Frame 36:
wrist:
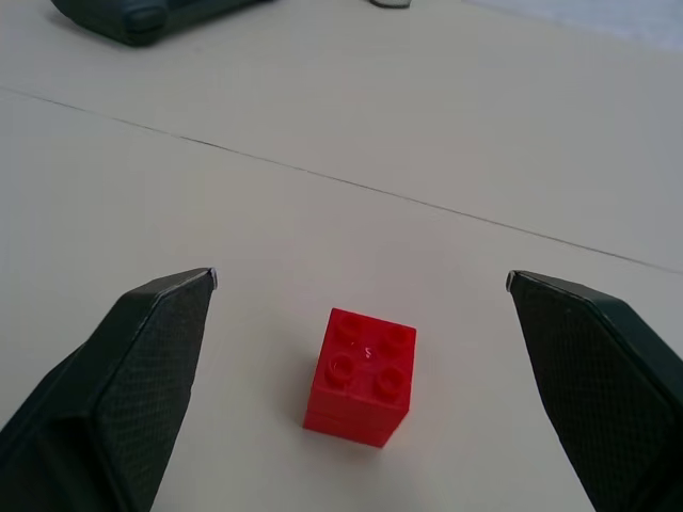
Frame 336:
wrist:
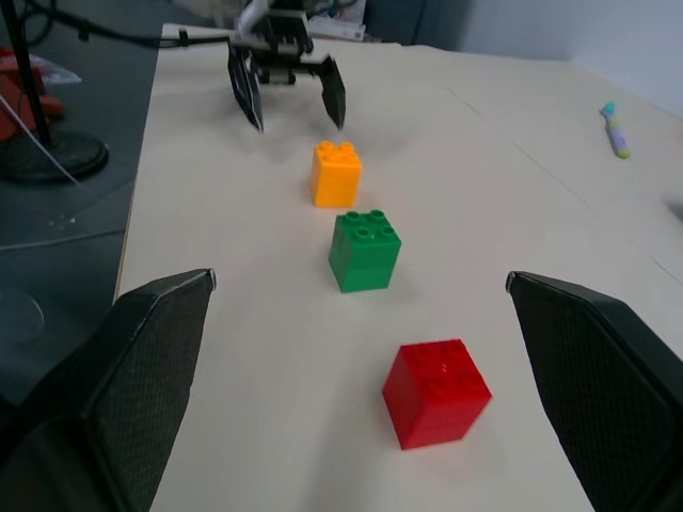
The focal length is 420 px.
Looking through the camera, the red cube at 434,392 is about 16.3 cm away.
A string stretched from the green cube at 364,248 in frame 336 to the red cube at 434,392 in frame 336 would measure 9.2 cm.
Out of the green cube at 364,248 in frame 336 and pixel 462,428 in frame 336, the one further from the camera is the green cube at 364,248 in frame 336.
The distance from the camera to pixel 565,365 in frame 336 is 7.7 cm.
